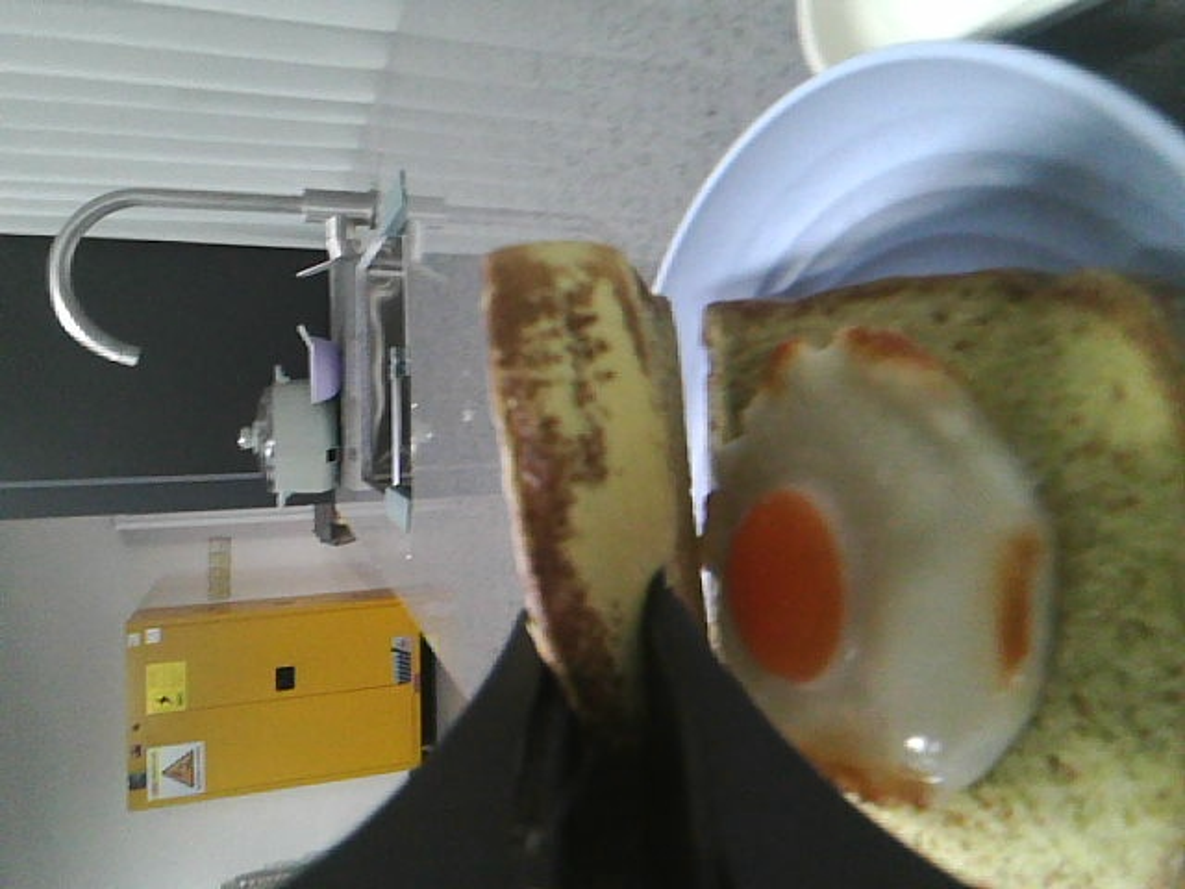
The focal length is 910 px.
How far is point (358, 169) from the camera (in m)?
1.281
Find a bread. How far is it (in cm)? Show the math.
Position in the image: (586, 397)
Edge pixels: (571, 244), (619, 738)
Size in pixels = √((619 − 571)² + (738 − 244)²) = 496 px
True size ≈ 5.6 cm
Depth = focal length × true size ÷ size in pixels = 910 × 5.6 ÷ 496 = 10.3 cm
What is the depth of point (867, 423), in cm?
16.0
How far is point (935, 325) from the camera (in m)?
0.151
